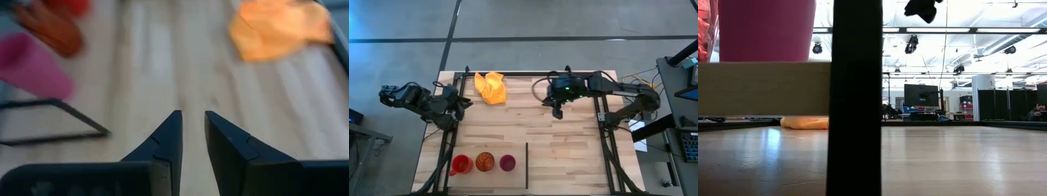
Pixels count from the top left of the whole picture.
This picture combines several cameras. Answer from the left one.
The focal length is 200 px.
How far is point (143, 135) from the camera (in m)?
0.392
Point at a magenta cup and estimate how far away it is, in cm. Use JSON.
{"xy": [29, 67], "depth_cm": 28.7}
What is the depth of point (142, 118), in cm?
40.9
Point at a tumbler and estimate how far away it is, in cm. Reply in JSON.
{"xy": [48, 27], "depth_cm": 37.1}
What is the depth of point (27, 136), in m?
0.362
